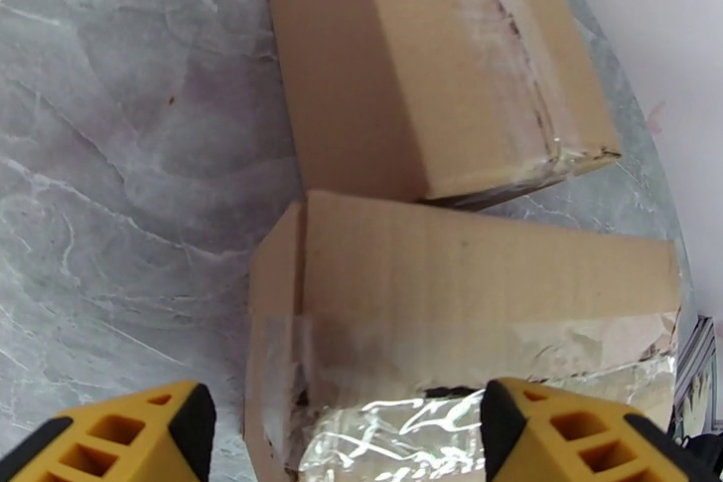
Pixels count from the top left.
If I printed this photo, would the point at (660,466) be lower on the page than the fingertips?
Yes.
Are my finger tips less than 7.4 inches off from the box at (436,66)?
Yes.
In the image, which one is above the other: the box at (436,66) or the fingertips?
The box at (436,66).
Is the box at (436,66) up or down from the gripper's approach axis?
Up.
